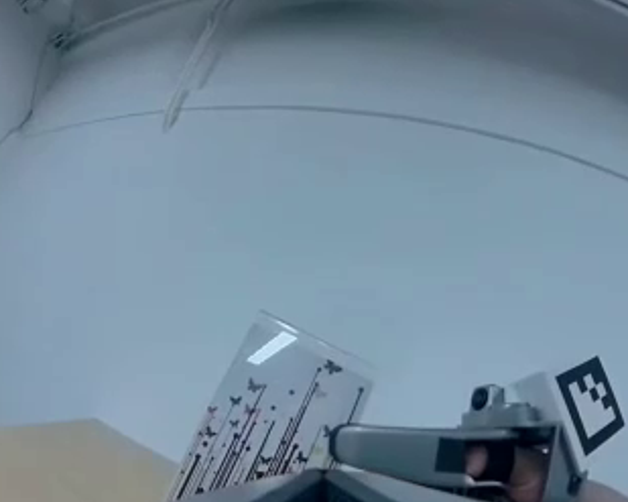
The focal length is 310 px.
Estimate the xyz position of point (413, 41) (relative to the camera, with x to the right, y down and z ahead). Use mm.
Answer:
(458, -1013, 1343)

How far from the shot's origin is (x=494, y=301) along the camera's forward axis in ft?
2.69

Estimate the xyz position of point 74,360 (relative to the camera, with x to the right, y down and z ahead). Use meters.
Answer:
(-1.007, 0.411, 1.029)

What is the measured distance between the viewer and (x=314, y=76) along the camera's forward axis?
1.35 meters

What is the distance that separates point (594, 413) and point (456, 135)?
43.99 inches

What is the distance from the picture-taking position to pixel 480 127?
1.06m

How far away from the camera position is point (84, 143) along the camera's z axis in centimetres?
152.2

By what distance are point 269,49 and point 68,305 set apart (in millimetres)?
1566

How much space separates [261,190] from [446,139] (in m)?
0.69

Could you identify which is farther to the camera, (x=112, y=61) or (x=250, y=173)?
(x=112, y=61)

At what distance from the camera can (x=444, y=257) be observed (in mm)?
900

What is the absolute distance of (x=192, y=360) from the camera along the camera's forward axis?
3.047ft

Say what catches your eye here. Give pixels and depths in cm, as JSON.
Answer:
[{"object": "card", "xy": [269, 405], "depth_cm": 15.3}]

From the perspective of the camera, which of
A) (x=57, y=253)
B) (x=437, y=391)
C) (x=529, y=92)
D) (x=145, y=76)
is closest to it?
(x=437, y=391)

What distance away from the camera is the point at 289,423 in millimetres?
149

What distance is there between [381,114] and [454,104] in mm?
293

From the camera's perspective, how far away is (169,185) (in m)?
1.23

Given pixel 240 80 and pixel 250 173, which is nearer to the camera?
pixel 250 173
